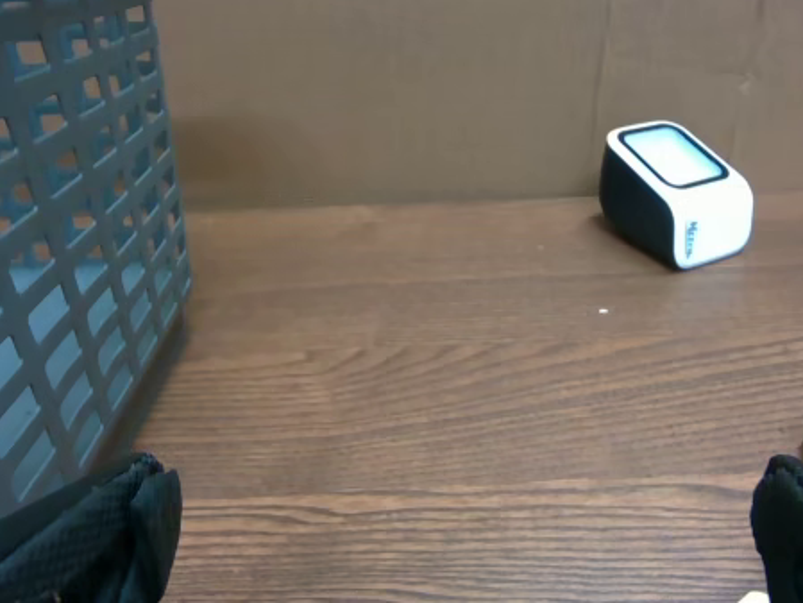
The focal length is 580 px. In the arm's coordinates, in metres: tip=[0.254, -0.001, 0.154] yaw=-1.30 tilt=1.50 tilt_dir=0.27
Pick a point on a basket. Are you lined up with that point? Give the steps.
Basket: at (33, 263)
Where the gripper would land if it went straight down: below the image
Error right in the image ~ -0.164 m
Error up in the image ~ 0.135 m
Image right, in the arm's axes = (cos(yaw), sin(yaw)) = (cos(-1.30), sin(-1.30)) = (0.267, -0.964)
Image up, in the arm's axes = (-sin(yaw), cos(yaw)) = (0.964, 0.267)
Move = error right * image right + error up * image up = -0.164 * (0.267, -0.964) + 0.135 * (0.964, 0.267) = (0.086, 0.194) m
Goal = tip + move = (0.254, -0.001) + (0.086, 0.194) = (0.340, 0.193) m
Length of the move = sqrt(0.086**2 + 0.194**2) = 0.212 m
Lined up (within 0.02 m)? 0.212 >= 0.02, so no
